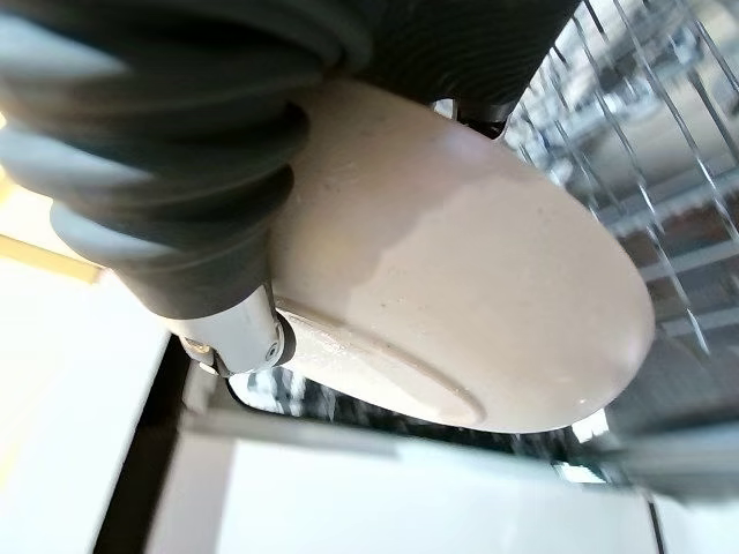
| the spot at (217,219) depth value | 67 mm. |
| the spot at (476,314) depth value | 94 mm. |
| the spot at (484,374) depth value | 105 mm. |
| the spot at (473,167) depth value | 78 mm. |
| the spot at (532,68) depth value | 93 mm. |
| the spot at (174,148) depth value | 51 mm. |
